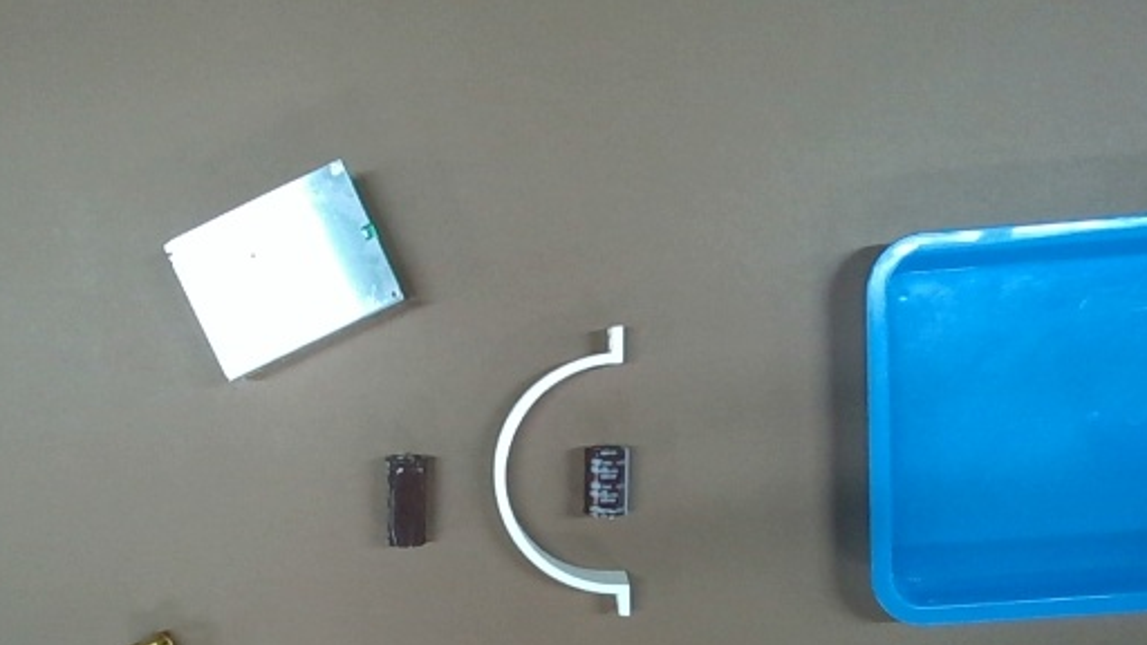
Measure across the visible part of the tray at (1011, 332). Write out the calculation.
Real size ~ 26.1 cm
Edge pixels: (1011, 227), (1018, 616)
Size in pixels = sqrt((1018 - 1011)**2 + (616 - 227)**2) = 389 px
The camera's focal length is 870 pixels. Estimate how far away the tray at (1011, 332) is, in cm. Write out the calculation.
Depth = focal length * real size / size in pixels = 870 * 26.1 / 389 = 58.4 cm
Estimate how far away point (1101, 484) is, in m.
0.602
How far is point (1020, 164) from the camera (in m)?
0.579
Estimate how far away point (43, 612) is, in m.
0.643
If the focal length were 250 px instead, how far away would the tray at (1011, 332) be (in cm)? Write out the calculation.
Depth = focal length * real size / size in pixels = 250 * 26.1 / 389 = 16.8 cm
